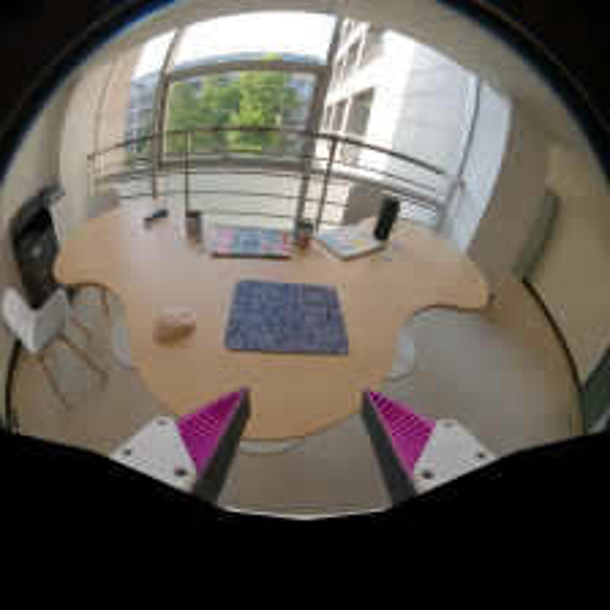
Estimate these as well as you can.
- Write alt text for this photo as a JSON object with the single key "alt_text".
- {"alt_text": "Fisheye view of a curved wooden table with a patterned mat, a mouse and other items on it, in front of a large window with a metal railing, with two gripper fingers in the foreground."}
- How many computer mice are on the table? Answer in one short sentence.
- There is one computer mouse on the table.
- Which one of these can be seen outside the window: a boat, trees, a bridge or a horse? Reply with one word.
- Trees
- Any idea how far the dark mouse mat at [287, 317] is from point [341, 134], in meters? Tell me briefly.
- roughly 2.00 m
